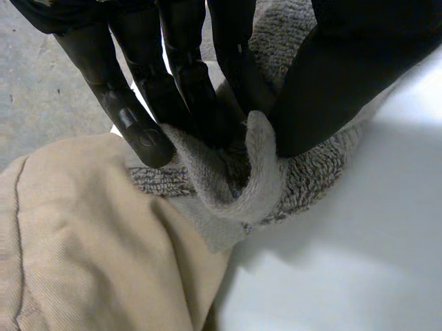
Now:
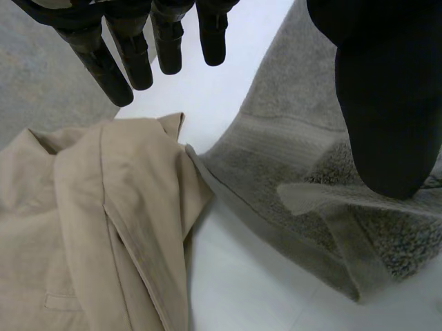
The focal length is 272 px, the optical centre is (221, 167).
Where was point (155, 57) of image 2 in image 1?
hidden
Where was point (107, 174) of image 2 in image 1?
[30, 249]
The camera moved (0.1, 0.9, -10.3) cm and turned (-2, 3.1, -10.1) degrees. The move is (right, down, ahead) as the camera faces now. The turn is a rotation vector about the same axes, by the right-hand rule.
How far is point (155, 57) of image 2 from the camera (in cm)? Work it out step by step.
Same point in image 1: hidden, so can't triangulate
Depth by eye ≈ 59.3 cm
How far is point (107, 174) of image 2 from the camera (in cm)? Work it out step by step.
Same point in image 1: (30, 249)
Lens distortion: small
With the camera's turn undone = (30, 249) rotated by (2, -3.1, 10.1) degrees = (-2, 205)
Disparity in x = -2 - 107 = -109 px
Pixels from centre = -2 - 221 = -223 px
Depth = (focal length · move right - pixels from centre · move ahead) / disparity = (272 · 0.1 - (-223) · (-10.3)) / (-109) = (27.2 - 2296.9) / (-109) = -2269.7 / (-109) = 20.8 cm
